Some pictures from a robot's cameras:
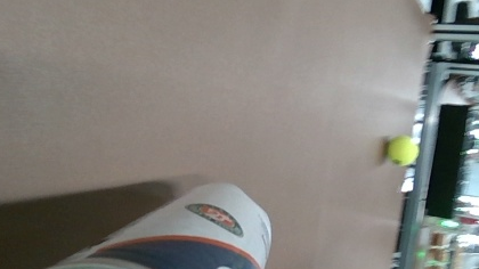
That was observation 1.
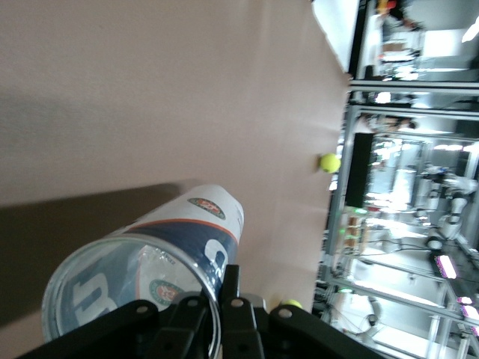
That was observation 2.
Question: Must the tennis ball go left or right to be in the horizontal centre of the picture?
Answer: left

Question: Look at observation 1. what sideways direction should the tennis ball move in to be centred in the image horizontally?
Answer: left

